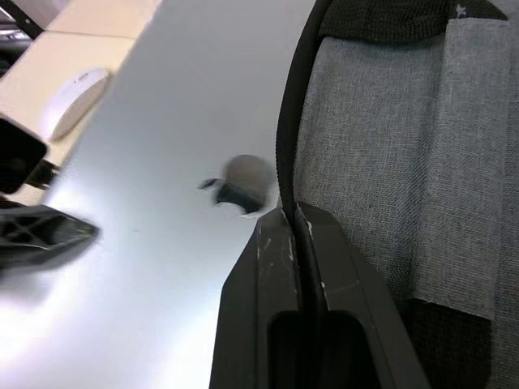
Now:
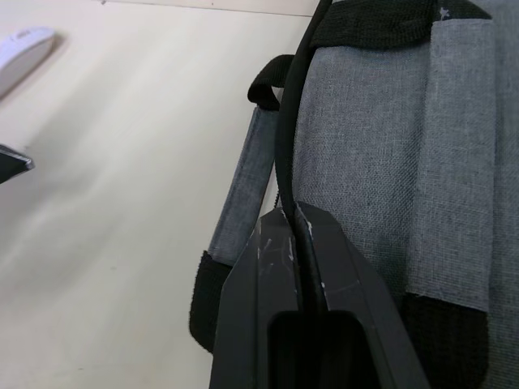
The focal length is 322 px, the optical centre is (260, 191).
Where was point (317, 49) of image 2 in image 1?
moved
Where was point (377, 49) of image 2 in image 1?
moved
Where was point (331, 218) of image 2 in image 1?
on the gripper
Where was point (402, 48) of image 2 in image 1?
moved
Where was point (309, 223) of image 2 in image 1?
on the gripper
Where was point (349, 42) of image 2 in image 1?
moved
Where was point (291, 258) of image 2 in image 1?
on the gripper
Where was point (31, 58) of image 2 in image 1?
[90, 98]
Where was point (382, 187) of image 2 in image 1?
moved
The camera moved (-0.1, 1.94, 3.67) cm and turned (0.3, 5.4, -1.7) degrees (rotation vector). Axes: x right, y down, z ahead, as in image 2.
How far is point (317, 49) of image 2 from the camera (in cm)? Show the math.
In image 1: it moved, so can't triangulate
Depth by eye ≈ 13.5 cm
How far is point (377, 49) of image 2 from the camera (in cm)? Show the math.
In image 1: it moved, so can't triangulate
Depth by eye ≈ 12.4 cm
